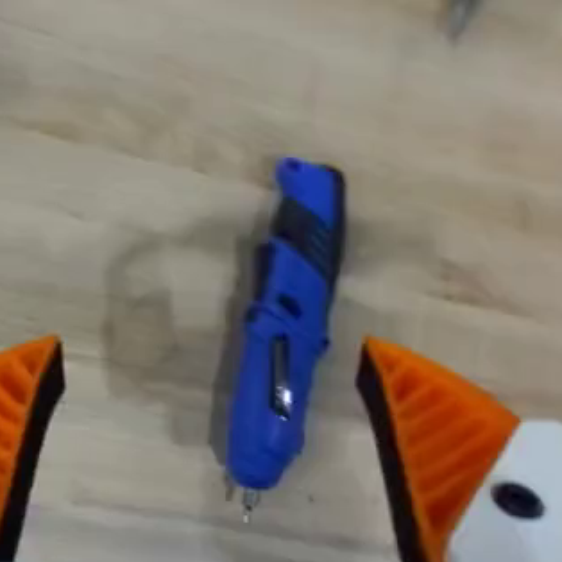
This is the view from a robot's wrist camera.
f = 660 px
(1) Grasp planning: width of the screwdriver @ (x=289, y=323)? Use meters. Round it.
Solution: I'd put it at 0.05 m.
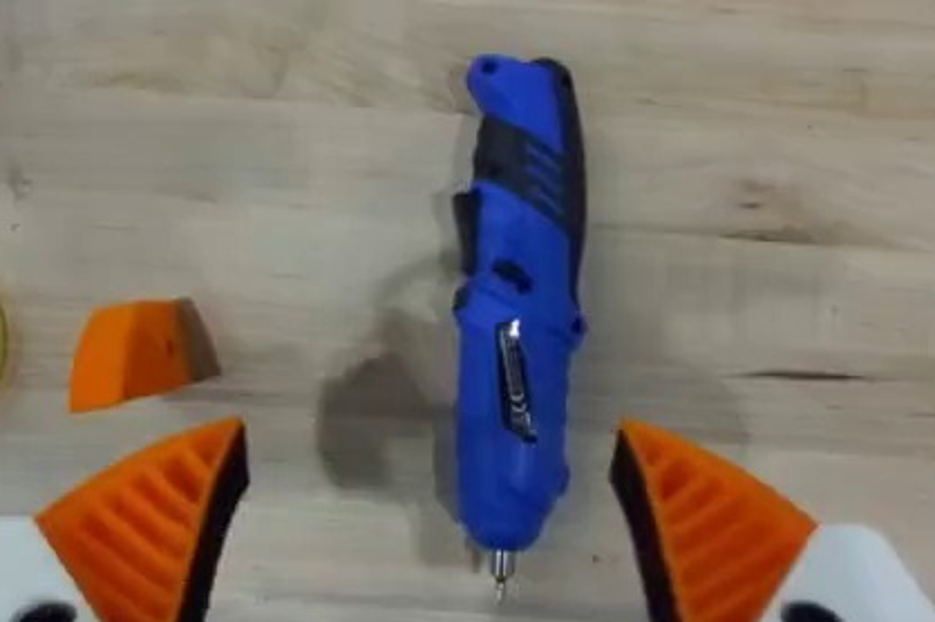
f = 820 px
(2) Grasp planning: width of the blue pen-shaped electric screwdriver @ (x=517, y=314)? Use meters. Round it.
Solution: I'd put it at 0.05 m.
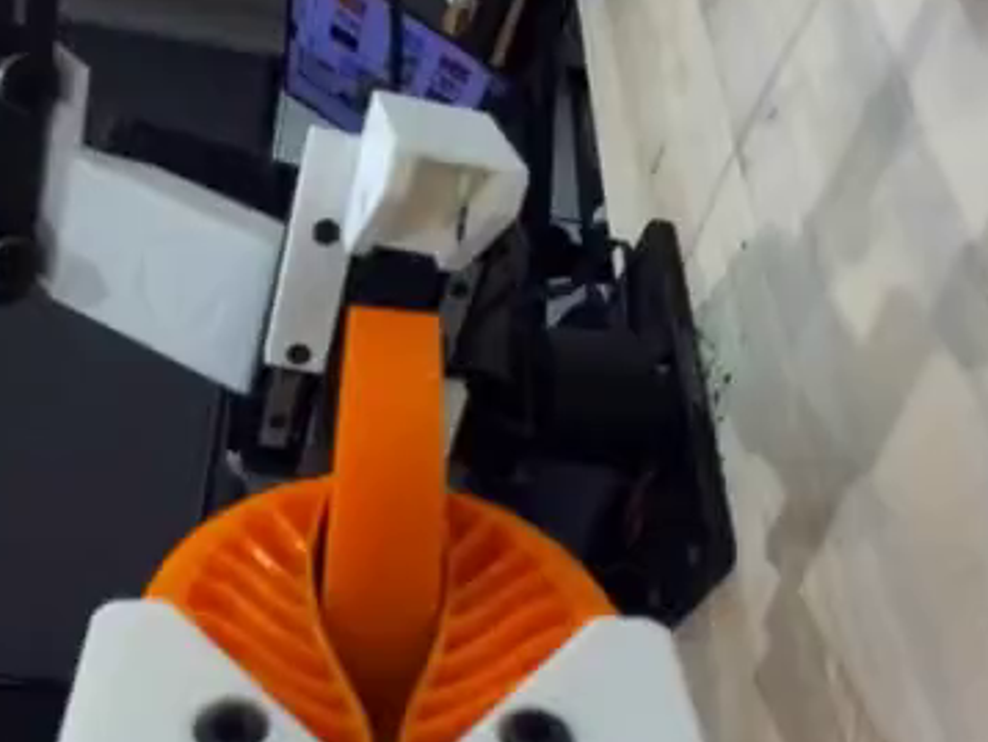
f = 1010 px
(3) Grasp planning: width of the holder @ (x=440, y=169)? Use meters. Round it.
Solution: I'd put it at 0.05 m.
